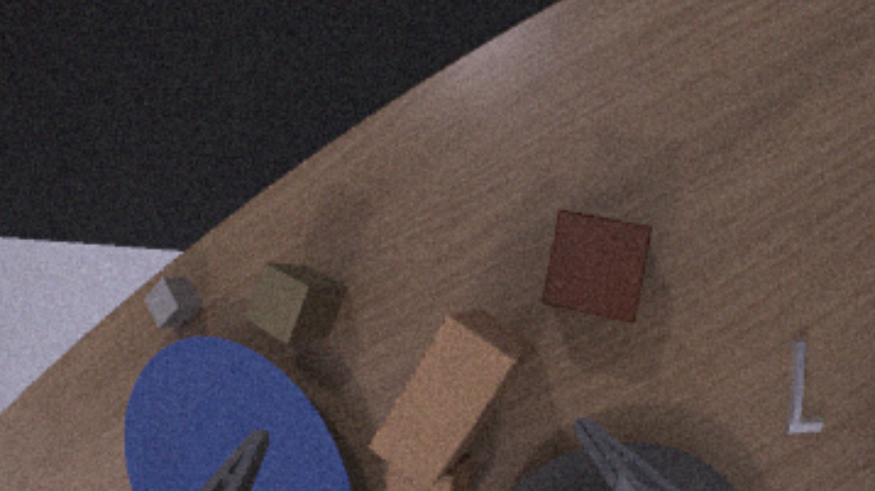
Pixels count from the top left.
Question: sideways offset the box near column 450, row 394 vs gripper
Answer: 1.4 cm to the right

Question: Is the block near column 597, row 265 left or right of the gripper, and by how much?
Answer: 7.6 cm to the right

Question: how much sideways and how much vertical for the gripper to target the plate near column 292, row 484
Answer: 7.2 cm to the left, 10.9 cm down

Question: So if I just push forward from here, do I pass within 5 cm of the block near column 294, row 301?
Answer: no

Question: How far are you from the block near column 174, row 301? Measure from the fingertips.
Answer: about 22.4 cm

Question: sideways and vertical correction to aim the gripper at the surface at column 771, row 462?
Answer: 18.2 cm to the right, 5.2 cm down

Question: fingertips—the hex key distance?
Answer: about 18.9 cm

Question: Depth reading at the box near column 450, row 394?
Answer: about 20.6 cm

